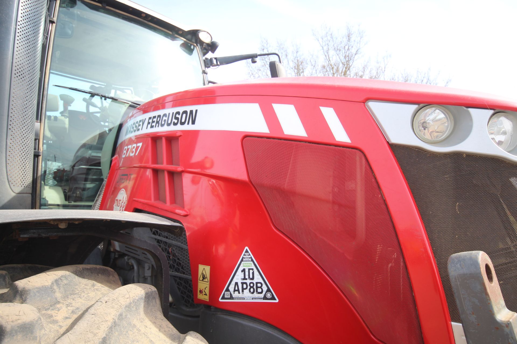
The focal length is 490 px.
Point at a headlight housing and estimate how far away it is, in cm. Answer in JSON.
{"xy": [433, 124], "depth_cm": 142.6}
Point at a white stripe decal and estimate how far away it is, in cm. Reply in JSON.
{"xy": [198, 119], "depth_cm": 182.0}
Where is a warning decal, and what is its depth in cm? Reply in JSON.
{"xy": [248, 282], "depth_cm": 161.7}
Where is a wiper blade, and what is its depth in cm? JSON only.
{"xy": [101, 95], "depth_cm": 264.9}
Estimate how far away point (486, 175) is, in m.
1.39
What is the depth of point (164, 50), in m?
2.98
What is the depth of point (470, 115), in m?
1.40
